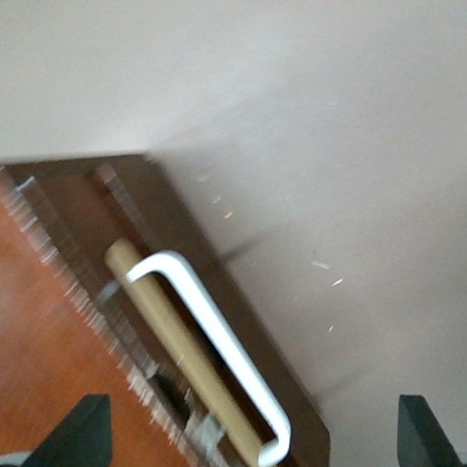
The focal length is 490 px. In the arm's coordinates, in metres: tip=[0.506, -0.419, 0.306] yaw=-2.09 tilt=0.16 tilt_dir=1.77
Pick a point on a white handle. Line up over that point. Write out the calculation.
White handle: at (169, 264)
Spot straight below the gripper: (315, 225)
Error right in the picture ≈ -0.084 m
Error up in the picture ≈ 0.006 m, after correcting for the viewing angle (in raw pixels, the point is below the landing spot)
Picture right, in the arm's axes = (cos(yaw), sin(yaw)) = (cos(-2.09), sin(-2.09)) = (-0.496, -0.868)
Picture up, in the arm's axes = (-sin(yaw), cos(yaw)) = (0.868, -0.496)
Move = error right × picture right + error up × picture up = -0.084 × (-0.496, -0.868) + 0.006 × (0.868, -0.496) = (0.047, 0.070) m
Target = tip + move = (0.506, -0.419) + (0.047, 0.070) = (0.553, -0.349) m
Length of the move = √(0.047² + 0.070²) = 0.084 m
Lined up already (within 0.02 m)? 0.084 ≥ 0.02, so no
